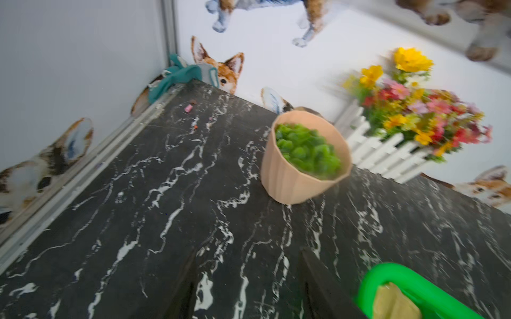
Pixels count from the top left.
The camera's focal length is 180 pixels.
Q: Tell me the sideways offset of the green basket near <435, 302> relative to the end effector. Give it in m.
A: Right by 0.227 m
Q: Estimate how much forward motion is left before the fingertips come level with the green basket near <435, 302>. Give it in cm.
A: 5.6 cm
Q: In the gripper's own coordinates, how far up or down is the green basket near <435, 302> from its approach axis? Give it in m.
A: Down by 0.160 m
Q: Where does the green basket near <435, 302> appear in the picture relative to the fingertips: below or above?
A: Below
